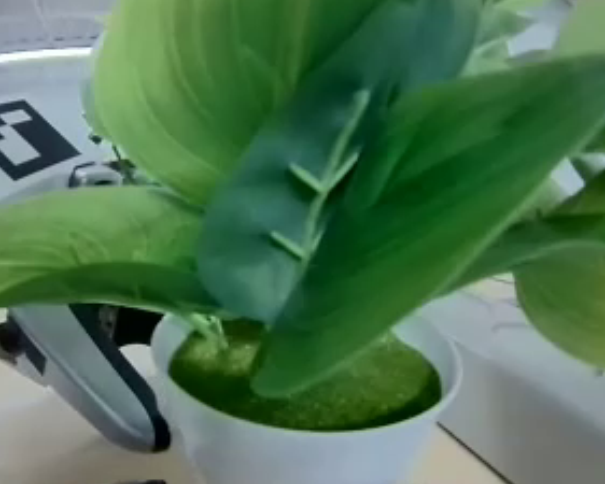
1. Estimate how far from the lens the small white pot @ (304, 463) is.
around 65 mm
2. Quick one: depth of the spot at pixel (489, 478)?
around 131 mm
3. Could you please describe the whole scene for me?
Large, broad green leaves fill much of the view, rising from a pale round container with a green, mossy-looking surface inside. Part of a grey and black mechanical-looking object is visible on the left, along with a black-and-white square pattern. The background holds pale surfaces and more leaves on the right.
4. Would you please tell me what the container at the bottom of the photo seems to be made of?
It seems to be made of smooth plastic or ceramic.
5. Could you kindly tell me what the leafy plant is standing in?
A white pot.
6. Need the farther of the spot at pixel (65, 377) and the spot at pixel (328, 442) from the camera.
the spot at pixel (65, 377)
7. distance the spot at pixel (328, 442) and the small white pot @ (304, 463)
around 10 mm
